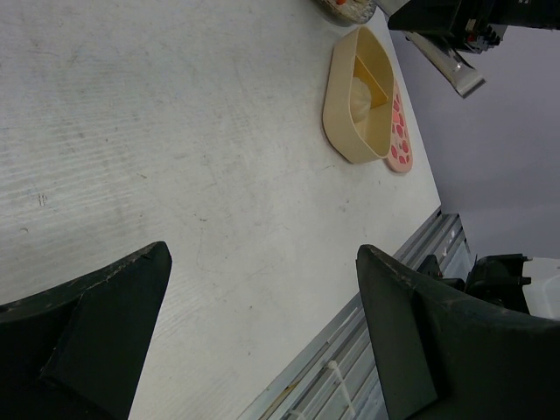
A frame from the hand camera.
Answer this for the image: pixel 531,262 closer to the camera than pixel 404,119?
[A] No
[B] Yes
B
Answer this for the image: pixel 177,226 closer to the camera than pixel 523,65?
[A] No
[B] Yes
B
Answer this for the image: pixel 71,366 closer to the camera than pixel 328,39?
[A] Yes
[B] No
A
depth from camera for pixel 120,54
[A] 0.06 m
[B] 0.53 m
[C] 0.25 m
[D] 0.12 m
C
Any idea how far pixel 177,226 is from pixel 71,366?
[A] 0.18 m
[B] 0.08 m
A
